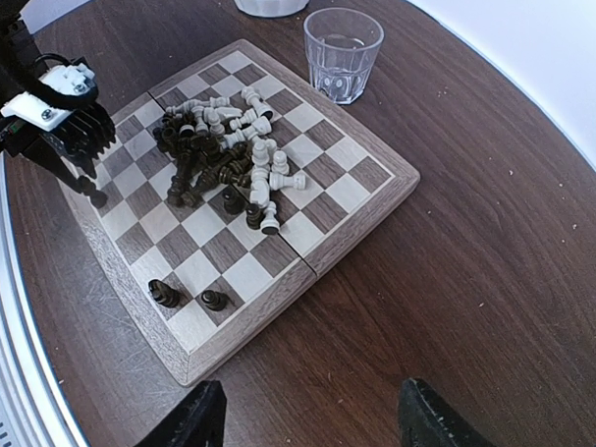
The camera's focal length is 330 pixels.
Need the farther of the surface at column 326, row 341 and the surface at column 182, row 97 from the camera.
[1] the surface at column 182, row 97
[2] the surface at column 326, row 341
[1]
Need the farther of the surface at column 307, row 170 and the surface at column 263, row 418 from the camera.
[1] the surface at column 307, row 170
[2] the surface at column 263, row 418
[1]
Need the farther of the surface at column 62, row 170 and the surface at column 83, row 1 from the camera.
[1] the surface at column 62, row 170
[2] the surface at column 83, row 1
[2]
please estimate depth for the surface at column 299, row 363
[1] 9 cm
[2] 15 cm
[3] 26 cm
[3]
What's the length of the vector from the surface at column 307, row 170 to the surface at column 62, row 170?
[1] 39 cm
[2] 22 cm
[2]
